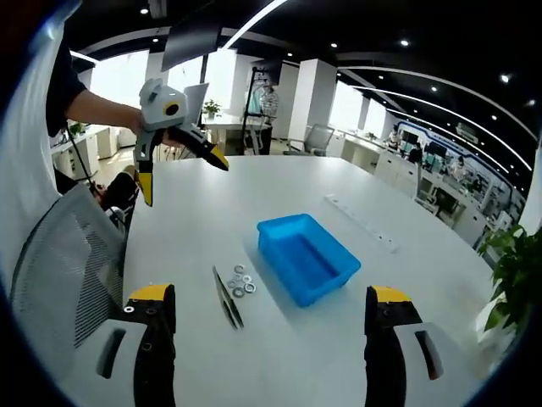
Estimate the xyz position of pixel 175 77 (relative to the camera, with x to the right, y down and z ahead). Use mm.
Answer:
(-2150, -2900, 2781)

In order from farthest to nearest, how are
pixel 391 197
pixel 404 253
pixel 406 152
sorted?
pixel 406 152 > pixel 391 197 > pixel 404 253

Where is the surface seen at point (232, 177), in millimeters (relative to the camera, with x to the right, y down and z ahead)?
(-138, -104, 610)

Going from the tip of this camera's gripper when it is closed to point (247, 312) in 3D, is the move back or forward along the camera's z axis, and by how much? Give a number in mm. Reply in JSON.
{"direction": "forward", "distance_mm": 99}

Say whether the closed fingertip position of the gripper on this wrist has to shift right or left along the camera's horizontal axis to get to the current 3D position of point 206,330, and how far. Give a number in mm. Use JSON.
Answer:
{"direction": "left", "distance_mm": 92}

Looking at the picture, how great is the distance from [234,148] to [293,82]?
9.191 feet

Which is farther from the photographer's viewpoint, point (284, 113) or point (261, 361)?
point (284, 113)

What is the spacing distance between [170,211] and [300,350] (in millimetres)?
398

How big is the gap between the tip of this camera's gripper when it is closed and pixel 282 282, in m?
0.17

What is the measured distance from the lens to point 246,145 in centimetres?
249.0

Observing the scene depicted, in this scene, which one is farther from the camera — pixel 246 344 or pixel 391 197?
pixel 391 197

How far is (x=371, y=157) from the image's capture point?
116.07 inches

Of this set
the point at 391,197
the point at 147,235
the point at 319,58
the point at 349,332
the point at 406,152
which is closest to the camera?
the point at 349,332

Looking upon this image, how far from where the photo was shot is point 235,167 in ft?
2.30

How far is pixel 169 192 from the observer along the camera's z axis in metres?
0.47

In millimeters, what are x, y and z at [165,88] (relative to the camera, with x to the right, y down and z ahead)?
(-168, -187, 199)

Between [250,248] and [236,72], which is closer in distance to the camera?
[250,248]

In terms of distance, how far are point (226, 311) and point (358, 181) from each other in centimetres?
83.5

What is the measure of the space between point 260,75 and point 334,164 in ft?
4.73

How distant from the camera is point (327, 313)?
0.774ft

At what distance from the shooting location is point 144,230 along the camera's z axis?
0.32 m

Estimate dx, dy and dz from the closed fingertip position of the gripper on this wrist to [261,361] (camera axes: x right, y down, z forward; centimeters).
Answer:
(-1.7, 13.0, 3.6)

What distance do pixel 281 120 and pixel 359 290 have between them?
15.437 ft

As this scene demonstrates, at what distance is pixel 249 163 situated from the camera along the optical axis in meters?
0.77

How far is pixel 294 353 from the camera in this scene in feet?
0.58

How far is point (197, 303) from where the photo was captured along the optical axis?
0.721 ft

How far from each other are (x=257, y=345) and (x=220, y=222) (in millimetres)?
272
